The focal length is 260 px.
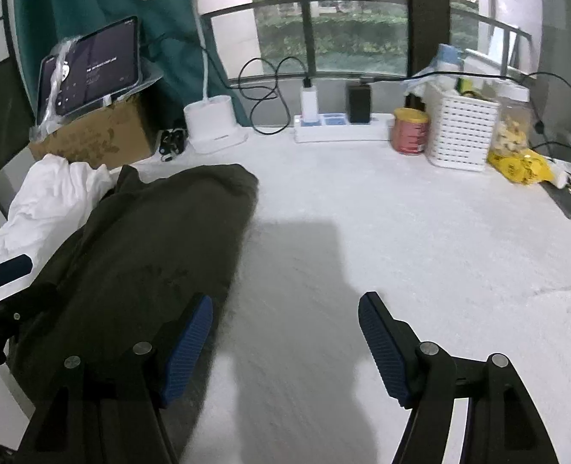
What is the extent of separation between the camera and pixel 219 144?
1.366ft

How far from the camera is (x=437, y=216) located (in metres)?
0.259

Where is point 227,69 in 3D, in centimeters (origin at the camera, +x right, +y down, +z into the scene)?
(-10.7, -30.1, 41.4)

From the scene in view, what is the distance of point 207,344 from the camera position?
182 mm

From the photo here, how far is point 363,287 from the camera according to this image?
21.2 cm

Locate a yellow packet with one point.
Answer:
(519, 166)

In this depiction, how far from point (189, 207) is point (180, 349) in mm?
215

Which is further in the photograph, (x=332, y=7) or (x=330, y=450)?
(x=332, y=7)

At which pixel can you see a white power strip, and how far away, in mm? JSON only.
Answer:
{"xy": [340, 126], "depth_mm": 390}

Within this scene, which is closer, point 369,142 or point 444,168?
point 444,168

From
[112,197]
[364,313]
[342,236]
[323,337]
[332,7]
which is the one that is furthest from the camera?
[332,7]

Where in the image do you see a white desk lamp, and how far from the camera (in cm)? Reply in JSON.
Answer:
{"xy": [212, 122], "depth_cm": 42.0}

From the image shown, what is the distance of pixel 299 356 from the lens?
0.177 m

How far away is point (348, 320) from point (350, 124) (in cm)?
31.4

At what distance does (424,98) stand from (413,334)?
1.255ft

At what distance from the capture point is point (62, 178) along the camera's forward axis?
317 millimetres

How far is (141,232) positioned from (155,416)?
0.809ft

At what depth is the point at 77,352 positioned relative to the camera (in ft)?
0.511

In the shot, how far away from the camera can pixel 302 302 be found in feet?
0.688

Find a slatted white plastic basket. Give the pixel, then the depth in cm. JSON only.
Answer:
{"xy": [459, 134], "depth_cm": 28.3}

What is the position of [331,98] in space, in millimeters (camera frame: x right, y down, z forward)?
(83, -240, 426)
